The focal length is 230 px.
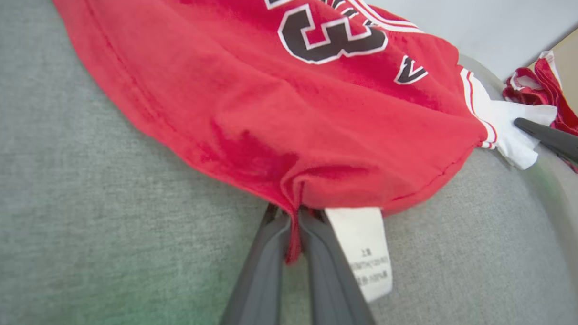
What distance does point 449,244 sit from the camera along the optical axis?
0.146 metres

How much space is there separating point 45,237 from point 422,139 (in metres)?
0.213

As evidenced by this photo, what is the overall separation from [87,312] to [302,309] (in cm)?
7.6

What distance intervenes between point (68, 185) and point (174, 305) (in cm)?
6.0

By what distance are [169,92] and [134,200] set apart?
0.180 ft

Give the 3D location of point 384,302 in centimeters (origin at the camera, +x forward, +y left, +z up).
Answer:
(11.0, -4.7, -6.9)

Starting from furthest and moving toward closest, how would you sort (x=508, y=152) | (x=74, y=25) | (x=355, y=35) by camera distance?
(x=508, y=152) → (x=355, y=35) → (x=74, y=25)

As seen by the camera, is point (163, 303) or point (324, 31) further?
point (324, 31)

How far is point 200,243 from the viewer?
9.2 cm

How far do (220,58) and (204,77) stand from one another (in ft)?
0.040

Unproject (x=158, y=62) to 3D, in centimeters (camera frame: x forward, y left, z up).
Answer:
(11.7, 6.6, 5.0)

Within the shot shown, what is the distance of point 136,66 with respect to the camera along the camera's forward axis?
0.384 ft

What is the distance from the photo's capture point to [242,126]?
0.106 m

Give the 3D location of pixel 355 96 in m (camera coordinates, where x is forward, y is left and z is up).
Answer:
(0.165, -0.047, 0.047)

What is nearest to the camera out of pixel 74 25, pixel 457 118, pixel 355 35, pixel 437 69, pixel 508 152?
pixel 74 25

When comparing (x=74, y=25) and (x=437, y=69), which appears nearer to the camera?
(x=74, y=25)

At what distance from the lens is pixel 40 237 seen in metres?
0.074

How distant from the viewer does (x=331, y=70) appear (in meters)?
0.184

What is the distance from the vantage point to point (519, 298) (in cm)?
15.3

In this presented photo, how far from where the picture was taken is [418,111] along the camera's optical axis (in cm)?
18.1

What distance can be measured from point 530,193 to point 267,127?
0.293 meters

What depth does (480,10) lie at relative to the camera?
720mm
